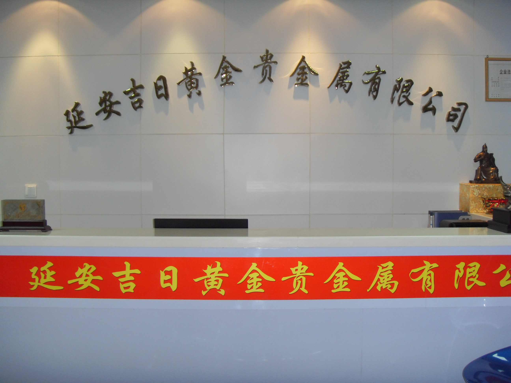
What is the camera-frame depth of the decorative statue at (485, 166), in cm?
407.0
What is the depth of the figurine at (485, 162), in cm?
407.0
